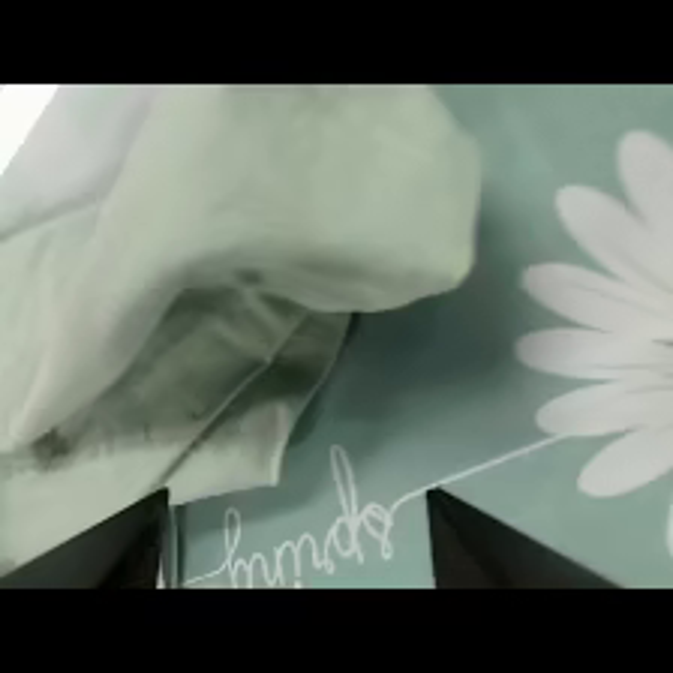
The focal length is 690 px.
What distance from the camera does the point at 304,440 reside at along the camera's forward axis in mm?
249

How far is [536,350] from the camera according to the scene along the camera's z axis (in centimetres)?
19.1

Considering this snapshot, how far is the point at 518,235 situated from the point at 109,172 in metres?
0.157

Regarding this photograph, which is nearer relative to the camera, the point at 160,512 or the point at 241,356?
the point at 160,512

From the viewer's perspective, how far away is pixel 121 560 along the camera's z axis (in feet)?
0.504

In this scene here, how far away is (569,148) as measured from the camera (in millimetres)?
172

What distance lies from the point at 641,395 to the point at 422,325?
6.3 cm

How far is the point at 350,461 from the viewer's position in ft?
0.785

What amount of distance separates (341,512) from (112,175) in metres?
0.153

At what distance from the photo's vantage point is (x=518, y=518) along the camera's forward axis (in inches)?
8.18

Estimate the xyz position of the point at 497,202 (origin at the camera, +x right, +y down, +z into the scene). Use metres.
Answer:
(0.055, -0.046, 0.186)

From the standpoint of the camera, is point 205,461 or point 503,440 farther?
point 205,461

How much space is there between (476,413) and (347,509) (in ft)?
0.210

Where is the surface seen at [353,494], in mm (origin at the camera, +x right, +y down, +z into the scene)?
(21, 42, 242)

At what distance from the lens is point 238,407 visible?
260mm

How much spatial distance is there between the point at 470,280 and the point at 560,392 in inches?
1.57

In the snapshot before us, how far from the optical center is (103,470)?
0.316 meters

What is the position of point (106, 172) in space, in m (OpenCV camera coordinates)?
(-0.071, -0.077, 0.265)

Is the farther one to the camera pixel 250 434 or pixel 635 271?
pixel 250 434

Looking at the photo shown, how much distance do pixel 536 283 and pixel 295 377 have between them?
0.290 feet

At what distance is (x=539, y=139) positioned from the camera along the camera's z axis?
0.575 feet
